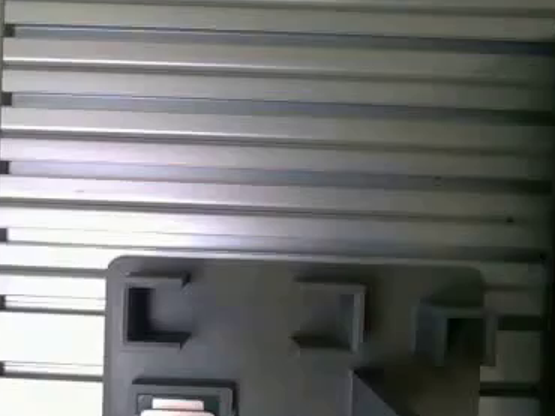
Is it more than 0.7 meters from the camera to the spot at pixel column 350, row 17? No.
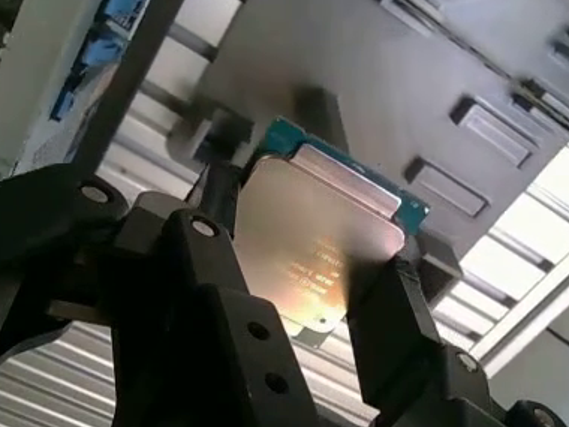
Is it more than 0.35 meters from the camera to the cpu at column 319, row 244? No.
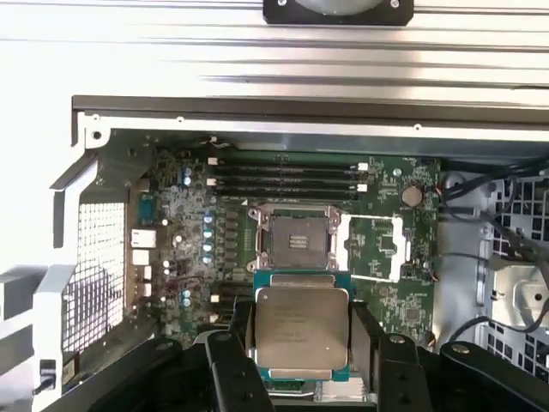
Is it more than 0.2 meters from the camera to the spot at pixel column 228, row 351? No.
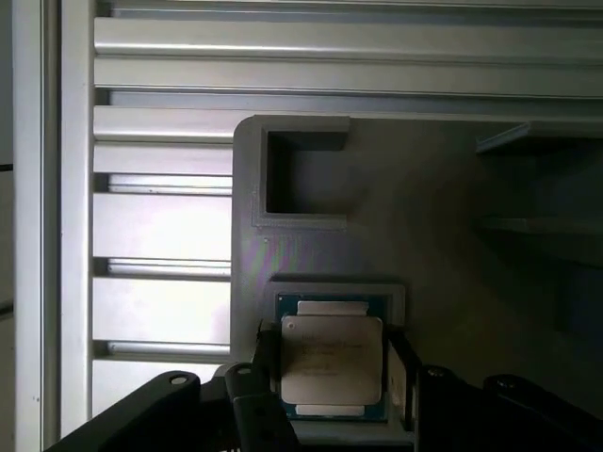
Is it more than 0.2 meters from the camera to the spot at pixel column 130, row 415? No.
